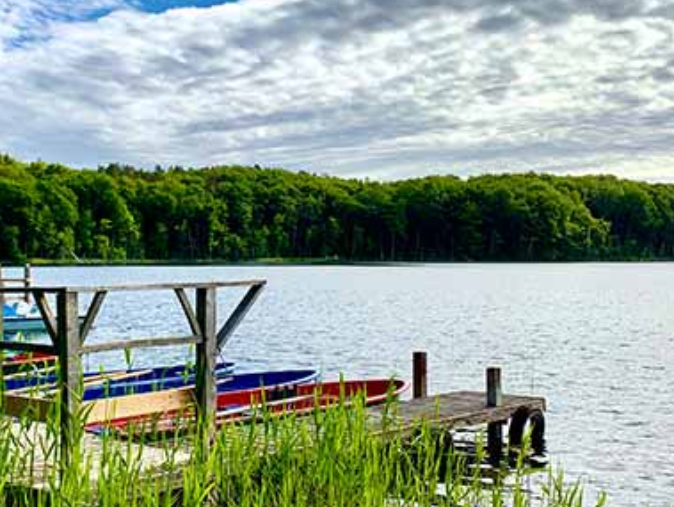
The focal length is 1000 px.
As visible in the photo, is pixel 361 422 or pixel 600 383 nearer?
pixel 361 422

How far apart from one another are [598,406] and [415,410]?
8.28 meters

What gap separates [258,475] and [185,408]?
137cm

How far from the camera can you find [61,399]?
259 inches

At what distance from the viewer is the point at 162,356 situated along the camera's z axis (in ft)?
89.1

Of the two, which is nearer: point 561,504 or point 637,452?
point 561,504

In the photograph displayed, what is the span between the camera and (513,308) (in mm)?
46303

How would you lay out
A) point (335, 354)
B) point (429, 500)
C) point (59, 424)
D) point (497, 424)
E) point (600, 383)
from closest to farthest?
point (429, 500), point (59, 424), point (497, 424), point (600, 383), point (335, 354)

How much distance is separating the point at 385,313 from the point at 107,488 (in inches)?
1508

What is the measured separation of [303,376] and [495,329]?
23028 mm

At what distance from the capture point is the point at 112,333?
1335 inches

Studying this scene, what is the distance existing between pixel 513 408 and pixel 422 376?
144 cm

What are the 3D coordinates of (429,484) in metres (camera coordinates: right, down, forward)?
(0.52, 1.31, 5.81)

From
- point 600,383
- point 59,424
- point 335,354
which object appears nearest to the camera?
point 59,424

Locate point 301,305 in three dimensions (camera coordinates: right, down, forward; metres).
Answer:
(-1.74, 2.46, 48.21)

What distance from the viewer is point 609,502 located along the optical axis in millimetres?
11892

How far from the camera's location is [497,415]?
1298 centimetres

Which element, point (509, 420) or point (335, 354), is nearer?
point (509, 420)

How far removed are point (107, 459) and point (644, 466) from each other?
10508 millimetres

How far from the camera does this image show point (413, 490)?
5.89m

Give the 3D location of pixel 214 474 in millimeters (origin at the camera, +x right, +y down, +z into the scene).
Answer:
(-719, 1285, 5837)

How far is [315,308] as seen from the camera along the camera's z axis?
45.7 meters

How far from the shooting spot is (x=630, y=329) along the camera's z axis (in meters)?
36.2
